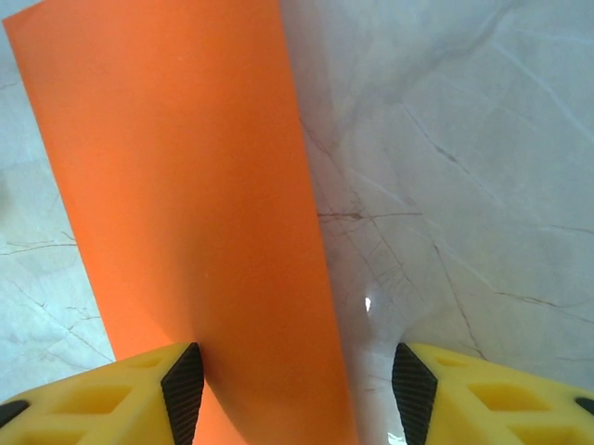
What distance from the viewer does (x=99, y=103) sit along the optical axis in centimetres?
10.1

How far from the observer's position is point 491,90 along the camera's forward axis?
69mm

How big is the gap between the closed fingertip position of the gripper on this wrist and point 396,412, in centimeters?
3.1

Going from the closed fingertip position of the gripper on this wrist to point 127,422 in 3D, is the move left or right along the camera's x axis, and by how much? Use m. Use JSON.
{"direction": "left", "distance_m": 0.028}

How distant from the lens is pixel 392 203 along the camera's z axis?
0.269 feet

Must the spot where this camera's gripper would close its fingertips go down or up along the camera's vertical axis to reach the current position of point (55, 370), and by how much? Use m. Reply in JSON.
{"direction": "down", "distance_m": 0.026}

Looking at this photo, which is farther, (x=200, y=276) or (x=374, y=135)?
(x=200, y=276)

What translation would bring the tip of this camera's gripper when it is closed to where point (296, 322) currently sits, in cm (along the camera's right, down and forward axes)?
(0.0, -0.9, 0.4)

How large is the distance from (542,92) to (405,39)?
2.7 cm

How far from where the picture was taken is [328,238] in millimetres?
90

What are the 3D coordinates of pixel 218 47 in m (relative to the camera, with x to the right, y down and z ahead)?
(-0.017, -0.040, 0.083)

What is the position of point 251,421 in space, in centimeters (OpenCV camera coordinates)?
(-1.3, 6.0, 11.0)

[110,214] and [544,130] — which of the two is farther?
[110,214]

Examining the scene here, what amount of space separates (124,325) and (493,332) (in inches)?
4.40

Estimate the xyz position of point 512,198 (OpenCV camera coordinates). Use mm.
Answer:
(45, -5, 73)

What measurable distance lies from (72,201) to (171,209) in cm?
4.1

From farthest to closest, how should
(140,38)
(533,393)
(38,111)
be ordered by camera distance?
(38,111), (140,38), (533,393)

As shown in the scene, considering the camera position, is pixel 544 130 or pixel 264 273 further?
pixel 264 273

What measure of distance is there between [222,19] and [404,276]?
0.236ft

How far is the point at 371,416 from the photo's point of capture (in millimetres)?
101

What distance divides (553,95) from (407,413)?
0.238ft

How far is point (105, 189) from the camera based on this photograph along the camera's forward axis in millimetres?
109

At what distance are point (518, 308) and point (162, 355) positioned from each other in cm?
7.9

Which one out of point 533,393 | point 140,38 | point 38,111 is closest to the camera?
point 533,393

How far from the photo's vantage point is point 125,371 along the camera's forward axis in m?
0.074

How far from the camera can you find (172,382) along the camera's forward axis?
0.244 feet

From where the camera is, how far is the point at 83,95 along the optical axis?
0.102 m
